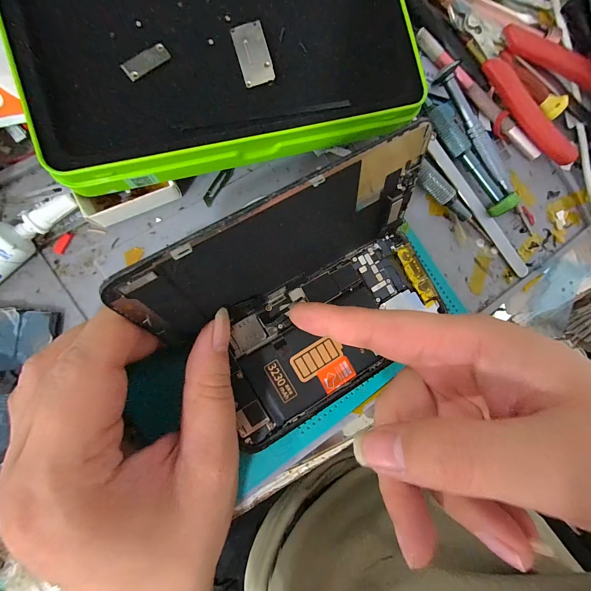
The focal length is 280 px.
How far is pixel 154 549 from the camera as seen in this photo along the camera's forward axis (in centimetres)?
9.8

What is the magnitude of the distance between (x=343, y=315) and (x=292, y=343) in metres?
0.041

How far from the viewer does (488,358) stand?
4.10 inches

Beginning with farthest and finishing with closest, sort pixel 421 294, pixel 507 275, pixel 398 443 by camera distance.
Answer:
pixel 507 275, pixel 421 294, pixel 398 443

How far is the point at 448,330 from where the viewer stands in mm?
114

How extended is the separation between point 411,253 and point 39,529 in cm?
19.7

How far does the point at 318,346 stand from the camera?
0.163m

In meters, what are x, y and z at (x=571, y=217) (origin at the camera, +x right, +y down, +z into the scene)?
(0.204, -0.058, 0.208)

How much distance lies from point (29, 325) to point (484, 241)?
0.913 feet

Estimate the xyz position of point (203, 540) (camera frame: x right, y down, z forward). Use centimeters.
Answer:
(-3.5, 9.4, 10.8)

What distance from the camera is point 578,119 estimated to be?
20.5 centimetres

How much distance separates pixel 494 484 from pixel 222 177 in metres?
0.186

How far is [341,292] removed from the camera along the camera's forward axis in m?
0.167

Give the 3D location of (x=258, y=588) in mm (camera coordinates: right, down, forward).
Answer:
(-44, 345, 331)

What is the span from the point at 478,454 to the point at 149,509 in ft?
0.364

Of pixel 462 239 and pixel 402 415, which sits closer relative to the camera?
pixel 402 415

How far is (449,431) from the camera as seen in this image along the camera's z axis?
0.093 meters

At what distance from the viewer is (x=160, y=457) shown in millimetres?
111

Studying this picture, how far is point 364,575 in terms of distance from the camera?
0.232m

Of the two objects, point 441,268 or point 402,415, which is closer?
point 402,415

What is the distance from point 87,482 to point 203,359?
0.053m

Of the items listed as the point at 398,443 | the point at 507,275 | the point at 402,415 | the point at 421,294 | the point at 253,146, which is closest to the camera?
the point at 398,443

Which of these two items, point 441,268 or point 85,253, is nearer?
point 85,253
